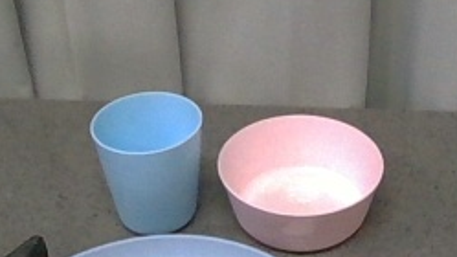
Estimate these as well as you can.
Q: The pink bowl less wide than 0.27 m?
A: yes
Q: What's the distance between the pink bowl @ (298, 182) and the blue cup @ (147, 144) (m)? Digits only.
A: 0.122
